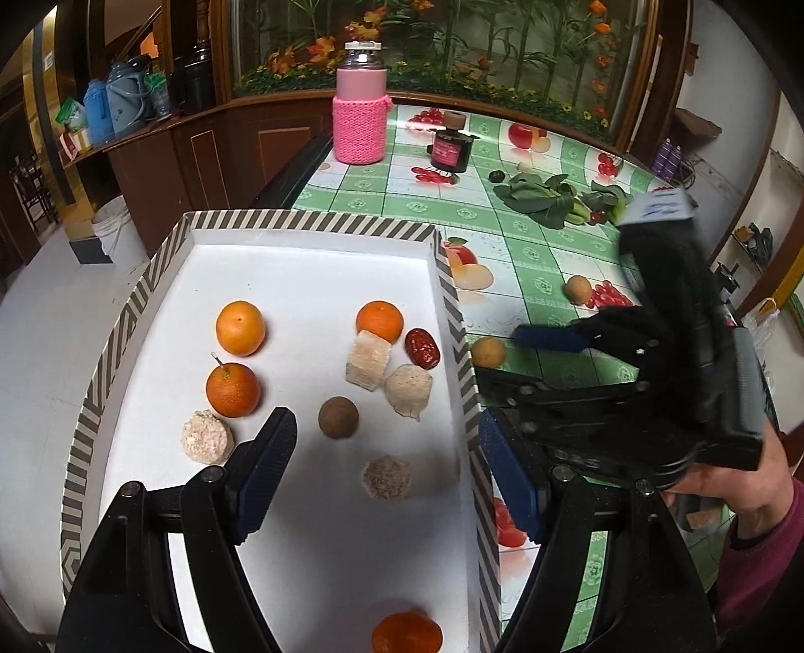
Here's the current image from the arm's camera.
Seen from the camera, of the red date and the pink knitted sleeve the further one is the pink knitted sleeve.
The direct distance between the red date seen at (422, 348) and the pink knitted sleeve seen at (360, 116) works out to 332 mm.
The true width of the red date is 20 mm.
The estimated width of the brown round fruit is 22 mm.
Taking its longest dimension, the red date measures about 29 mm.
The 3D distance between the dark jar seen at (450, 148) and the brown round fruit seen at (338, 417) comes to 397 mm.
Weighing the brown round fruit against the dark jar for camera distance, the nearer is the brown round fruit.
